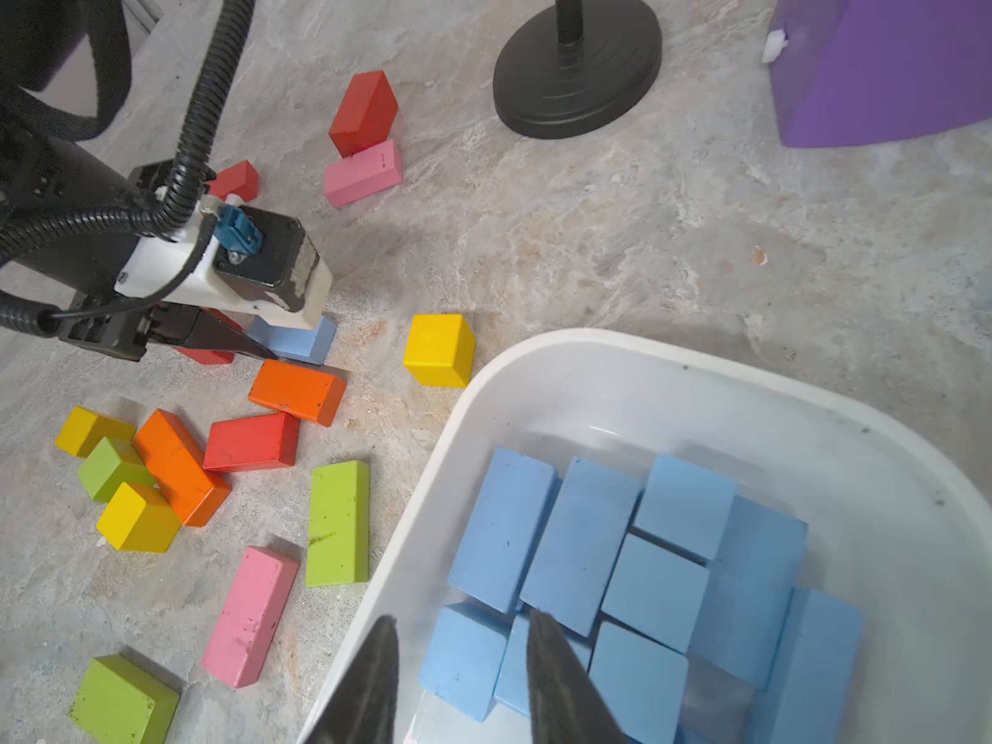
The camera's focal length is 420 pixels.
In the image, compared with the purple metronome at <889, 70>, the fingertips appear lower.
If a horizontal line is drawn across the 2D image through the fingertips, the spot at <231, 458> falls above it.
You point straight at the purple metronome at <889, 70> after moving 7.9 inches to the right and 5.0 inches up.
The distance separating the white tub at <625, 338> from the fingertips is 4.5 inches.
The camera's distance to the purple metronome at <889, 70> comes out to 7.8 inches.
